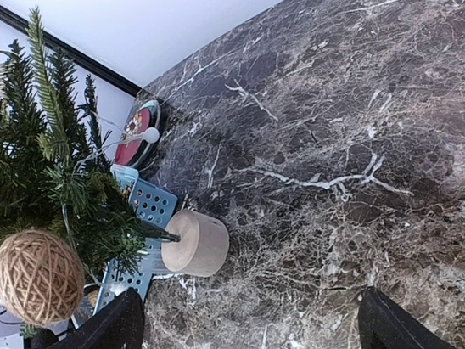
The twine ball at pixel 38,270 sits 10.5cm from the gripper's fingertips.
